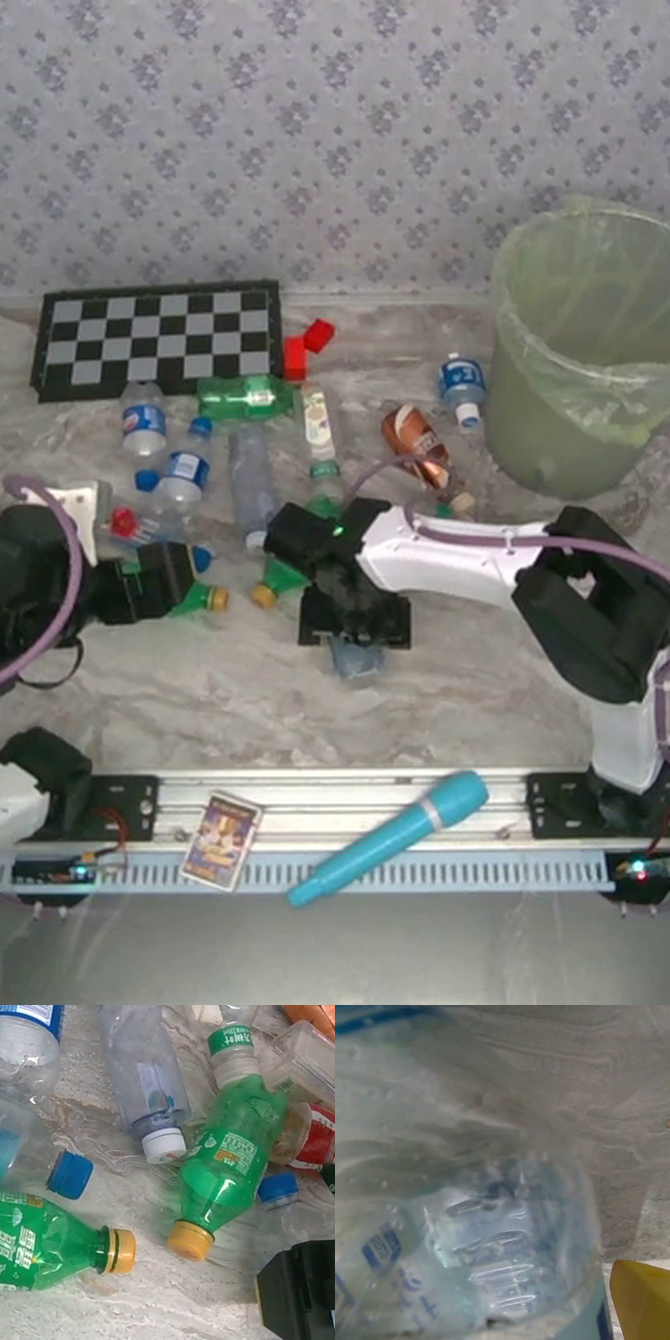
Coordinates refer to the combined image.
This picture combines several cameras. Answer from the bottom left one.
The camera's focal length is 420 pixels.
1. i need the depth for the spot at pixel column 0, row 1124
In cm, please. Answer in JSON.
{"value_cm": 25.8}
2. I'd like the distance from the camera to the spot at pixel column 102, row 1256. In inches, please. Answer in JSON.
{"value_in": 10.8}
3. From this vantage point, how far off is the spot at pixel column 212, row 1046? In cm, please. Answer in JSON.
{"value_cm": 38.5}
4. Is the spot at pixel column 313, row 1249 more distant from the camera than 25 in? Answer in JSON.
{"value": false}
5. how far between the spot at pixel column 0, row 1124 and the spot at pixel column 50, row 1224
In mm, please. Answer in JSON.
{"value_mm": 70}
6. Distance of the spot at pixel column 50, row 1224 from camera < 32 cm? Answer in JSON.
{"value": true}
